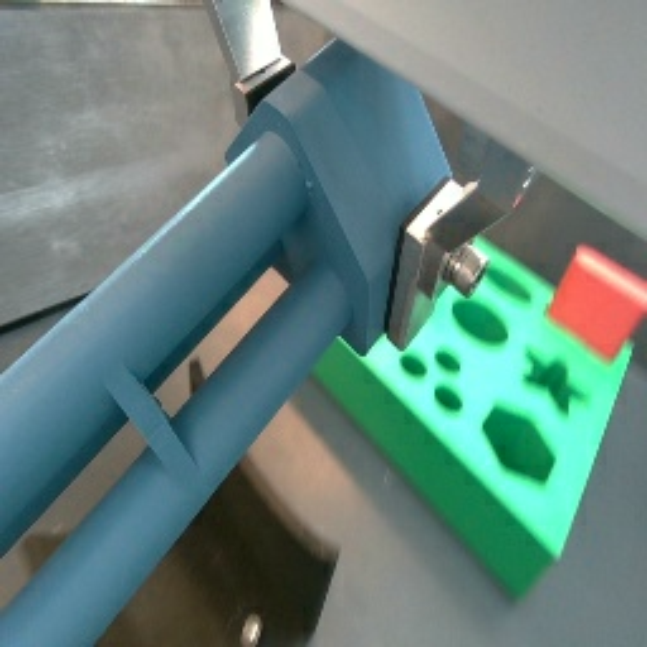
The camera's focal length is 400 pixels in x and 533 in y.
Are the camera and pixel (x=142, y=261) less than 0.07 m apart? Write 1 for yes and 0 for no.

0

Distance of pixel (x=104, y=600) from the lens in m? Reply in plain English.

It's roughly 0.097 m from the lens.

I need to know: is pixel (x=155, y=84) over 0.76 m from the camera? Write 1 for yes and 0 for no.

0

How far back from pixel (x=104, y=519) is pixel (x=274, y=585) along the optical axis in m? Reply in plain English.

0.136 m behind.

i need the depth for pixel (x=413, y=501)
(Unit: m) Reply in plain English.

About 0.293 m.

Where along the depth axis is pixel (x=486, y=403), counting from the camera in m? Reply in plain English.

Around 0.294 m.

